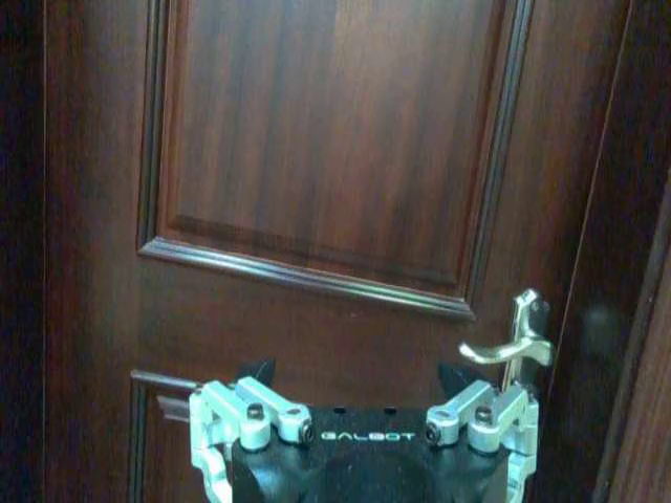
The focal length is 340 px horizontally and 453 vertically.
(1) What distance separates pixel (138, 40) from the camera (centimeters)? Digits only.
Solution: 41.7
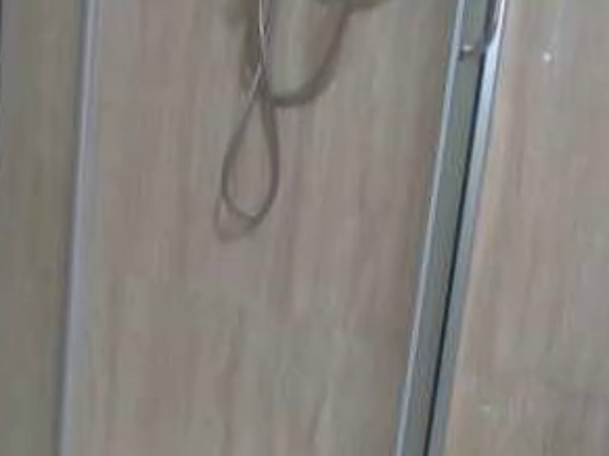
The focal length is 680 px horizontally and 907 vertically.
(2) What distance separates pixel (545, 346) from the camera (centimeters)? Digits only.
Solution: 136.6
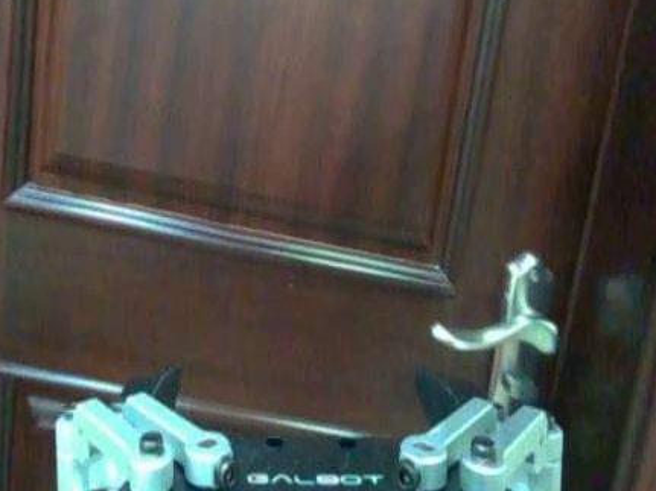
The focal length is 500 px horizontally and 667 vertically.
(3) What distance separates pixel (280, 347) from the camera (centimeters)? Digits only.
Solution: 50.7
